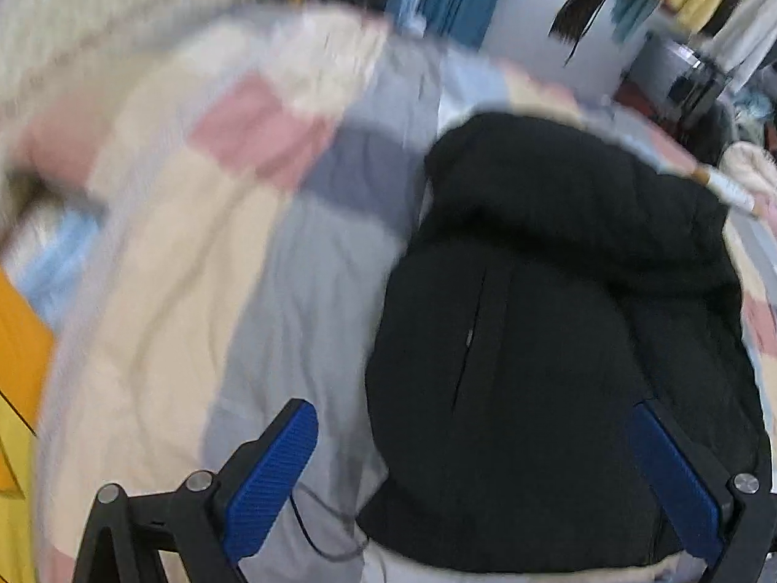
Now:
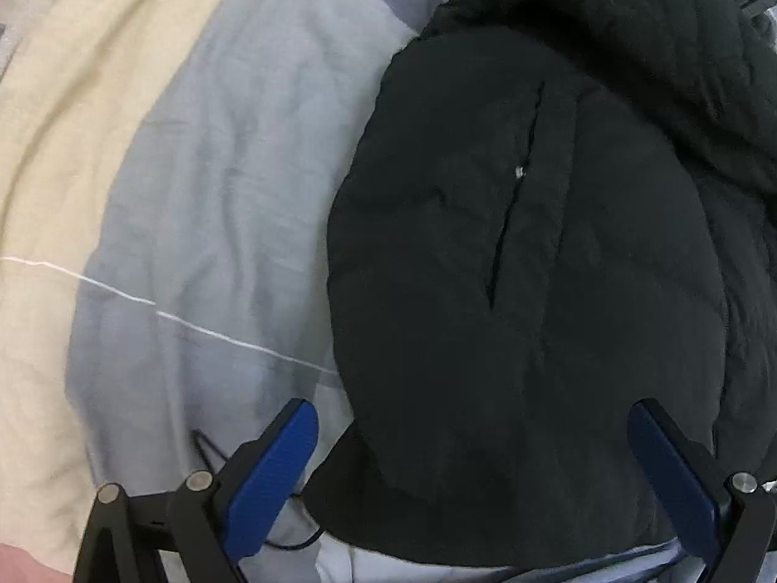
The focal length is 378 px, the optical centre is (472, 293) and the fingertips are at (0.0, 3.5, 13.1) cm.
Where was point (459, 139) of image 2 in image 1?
[432, 322]
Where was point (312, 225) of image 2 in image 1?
[356, 376]
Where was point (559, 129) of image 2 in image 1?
[496, 301]
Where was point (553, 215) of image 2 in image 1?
[490, 361]
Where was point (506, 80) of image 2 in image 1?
[459, 278]
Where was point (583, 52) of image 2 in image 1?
[514, 240]
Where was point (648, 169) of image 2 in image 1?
[570, 312]
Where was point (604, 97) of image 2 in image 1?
[532, 269]
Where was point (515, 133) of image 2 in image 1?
[466, 310]
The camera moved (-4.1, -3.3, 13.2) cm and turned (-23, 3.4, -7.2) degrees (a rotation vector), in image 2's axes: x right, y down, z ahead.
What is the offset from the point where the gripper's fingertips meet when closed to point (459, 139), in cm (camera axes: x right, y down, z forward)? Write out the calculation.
Match in image 1: (432, 322)
Lens distortion: small
With the camera's turn undone = (432, 322) rotated by (23, -3.4, 7.2) degrees = (413, 158)
Parallax in x = 413 − 459 = -46 px
Pixels from centre = 413 − 472 = -59 px
Depth = (focal length × move right − pixels from centre × move ahead) / parallax = (378 × (-4.1) − (-59) × 13.2) / (-46) = (-1549.8 − (-778.8)) / (-46) = -771 / (-46) = 16.8 cm
Right of the camera ≈ -0.6 cm
Down from the camera ≈ -7.3 cm
Offset = (right, down, depth) − fingertips = (-0.6, -7.3, 16.8) − (0.0, 3.5, 13.1) = (-0.6, -10.8, 3.7) cm
Is that point where the fingertips would close? no
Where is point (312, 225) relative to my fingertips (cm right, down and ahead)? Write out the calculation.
Match in image 1: (356, 376)
Lens distortion: too large to triangulate
Depth ≈ 17.2 cm
Right of the camera ≈ -7.9 cm
Down from the camera ≈ -3.4 cm
Offset = (right, down, depth) − fingertips = (-7.9, -3.4, 17.2) − (0.0, 3.5, 13.1) = (-7.9, -6.9, 4.1) cm
Is that point where the fingertips would close? no
